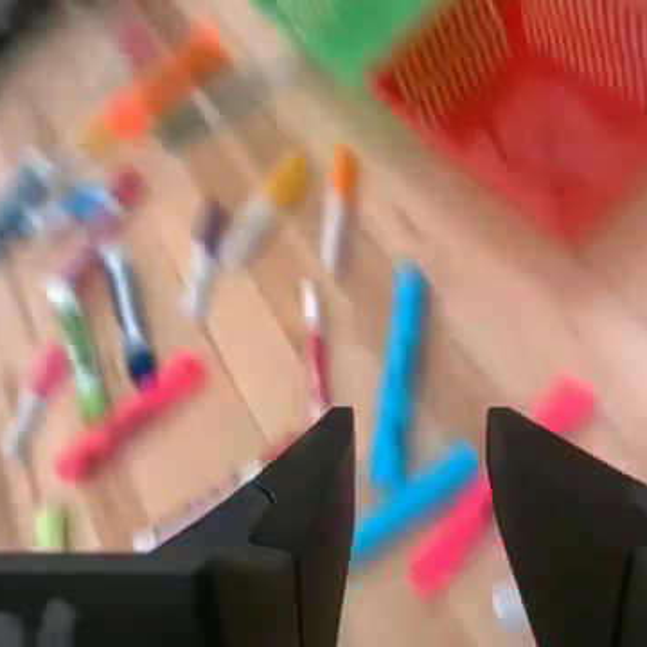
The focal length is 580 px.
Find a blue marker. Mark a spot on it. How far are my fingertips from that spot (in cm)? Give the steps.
Where the fingertips would meet: pixel (420, 425), depth ≈ 10.9 cm
Blue marker: pixel (408, 293), depth ≈ 32.1 cm
Forward = object depth - fingertip depth = 32.1 - 10.9 = 21.2 cm
Right of the fingertips ≈ 1.4 cm
Down from the fingertips ≈ -3.7 cm
Distance = sqrt(forward^2 + right^2 + down^2) = sqrt(21.2^2 + 1.4^2 + (-3.7)^2) = 21.6 cm
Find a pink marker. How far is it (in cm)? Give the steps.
Pixel: (177, 383)
Edge pixels: (62, 477), (198, 360)
Size in pixels = sqrt((198 - 62)^2 + (477 - 360)^2) = 179 px
Physical size ≈ 12.0 cm
Depth = focal length * physical size / size in pixels = 580 * 12.0 / 179 = 38.9 cm
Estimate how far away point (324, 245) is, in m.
0.36
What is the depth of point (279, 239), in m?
0.39
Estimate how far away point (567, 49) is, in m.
0.33
